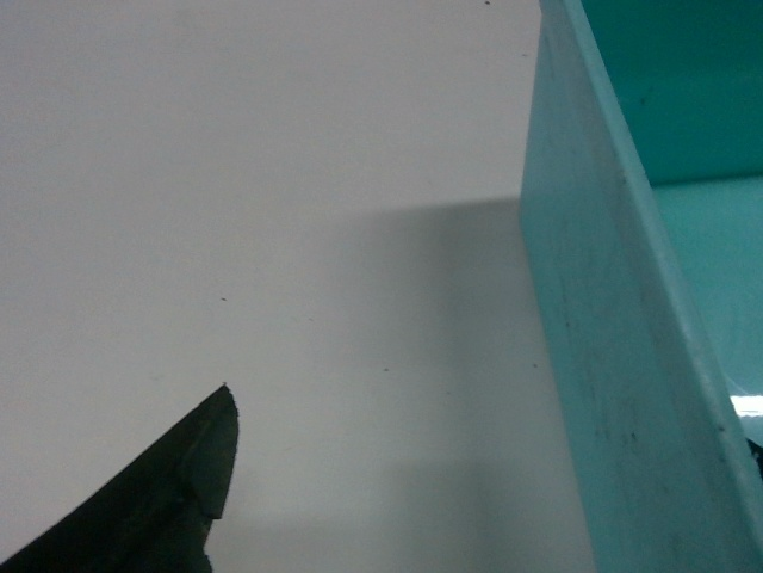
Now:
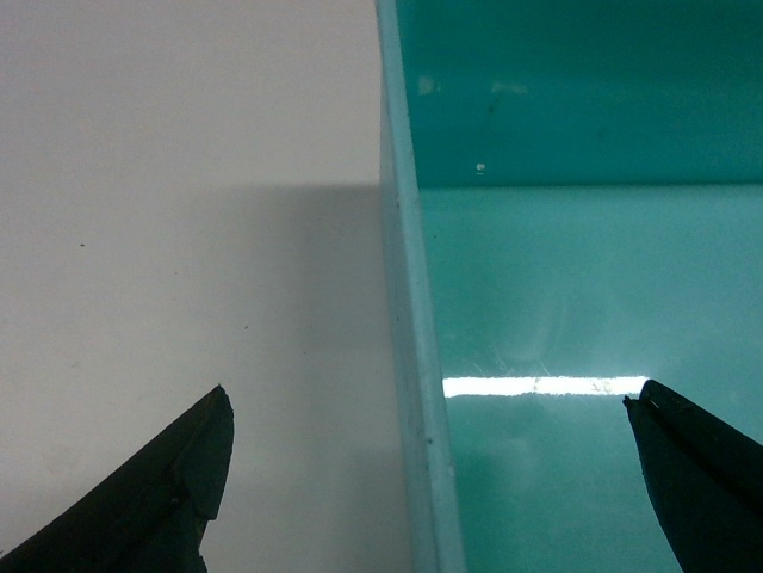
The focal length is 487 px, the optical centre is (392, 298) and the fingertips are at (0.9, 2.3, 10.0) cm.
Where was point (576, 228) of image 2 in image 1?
[740, 223]
